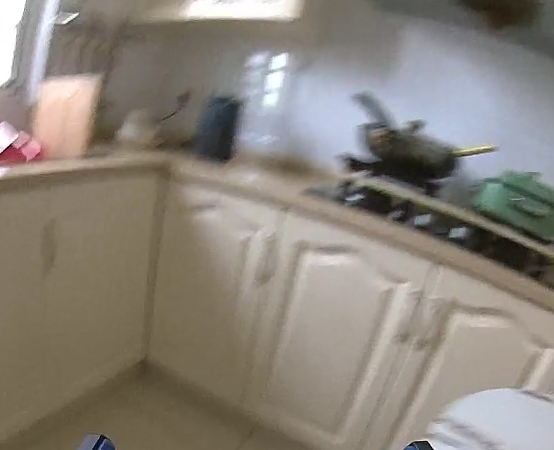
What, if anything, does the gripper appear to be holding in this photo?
Nothing visible

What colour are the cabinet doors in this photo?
Cream or off-white

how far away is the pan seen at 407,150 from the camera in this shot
1.14 meters

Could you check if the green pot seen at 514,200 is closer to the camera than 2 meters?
Yes

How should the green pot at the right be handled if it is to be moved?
It should be checked for heat, then gripped securely and kept level while being lifted.

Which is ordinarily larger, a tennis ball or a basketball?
A basketball is ordinarily larger than a tennis ball.

